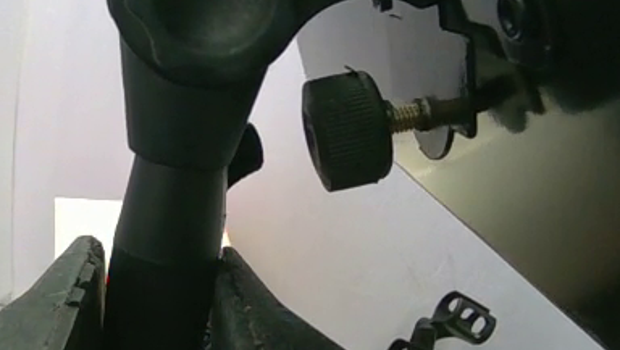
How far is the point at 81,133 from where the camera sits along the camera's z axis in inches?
34.53

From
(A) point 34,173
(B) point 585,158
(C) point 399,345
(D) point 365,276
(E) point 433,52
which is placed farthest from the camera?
(A) point 34,173

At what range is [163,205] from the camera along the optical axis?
0.12m

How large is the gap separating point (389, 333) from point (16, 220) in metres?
0.52

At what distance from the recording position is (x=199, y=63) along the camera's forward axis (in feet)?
0.37

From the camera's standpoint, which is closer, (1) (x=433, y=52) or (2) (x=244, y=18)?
(2) (x=244, y=18)

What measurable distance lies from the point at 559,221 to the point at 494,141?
20 millimetres

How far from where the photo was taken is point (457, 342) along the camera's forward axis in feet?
2.74

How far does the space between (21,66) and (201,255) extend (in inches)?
33.36

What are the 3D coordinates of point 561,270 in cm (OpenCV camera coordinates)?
(4.7, 1.8, 14.6)

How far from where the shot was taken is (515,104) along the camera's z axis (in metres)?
0.14

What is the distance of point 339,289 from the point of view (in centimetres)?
85.6

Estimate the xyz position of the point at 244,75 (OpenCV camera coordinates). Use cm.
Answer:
(-1.1, -1.6, 11.4)

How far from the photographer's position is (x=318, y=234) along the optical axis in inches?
33.33

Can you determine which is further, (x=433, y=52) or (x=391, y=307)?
(x=391, y=307)

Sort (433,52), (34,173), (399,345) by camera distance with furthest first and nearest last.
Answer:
1. (34,173)
2. (399,345)
3. (433,52)

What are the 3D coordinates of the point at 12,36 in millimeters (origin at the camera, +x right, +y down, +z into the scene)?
(-385, -182, 854)

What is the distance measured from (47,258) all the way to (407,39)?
87.5 cm

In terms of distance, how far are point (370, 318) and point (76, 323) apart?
0.78m

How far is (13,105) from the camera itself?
885 mm

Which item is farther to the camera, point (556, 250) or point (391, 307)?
point (391, 307)

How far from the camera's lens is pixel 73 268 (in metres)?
0.12
